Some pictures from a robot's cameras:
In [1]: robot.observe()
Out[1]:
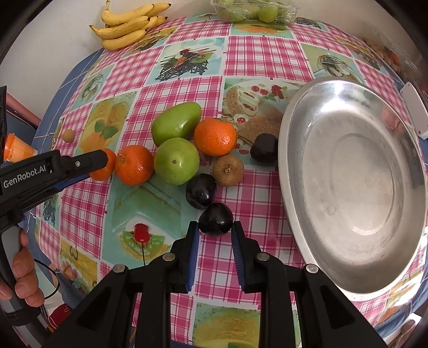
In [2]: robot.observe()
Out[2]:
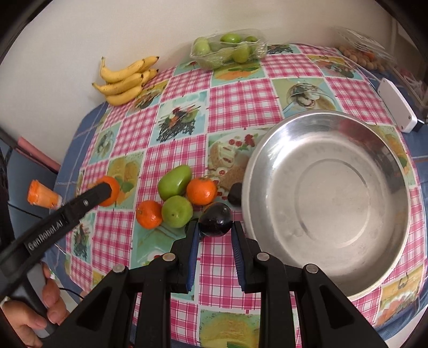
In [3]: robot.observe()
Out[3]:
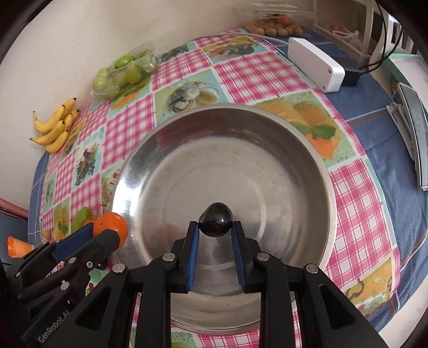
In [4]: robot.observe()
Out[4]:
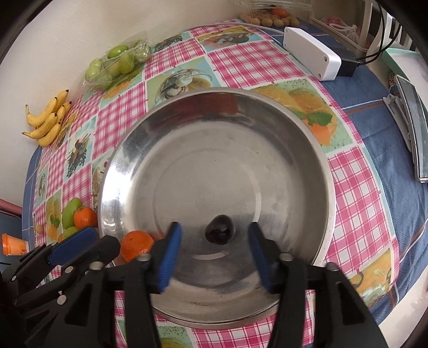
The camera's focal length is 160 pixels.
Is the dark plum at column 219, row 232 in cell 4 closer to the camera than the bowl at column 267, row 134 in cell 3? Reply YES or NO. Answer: YES
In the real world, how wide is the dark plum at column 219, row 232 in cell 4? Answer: 0.027 m
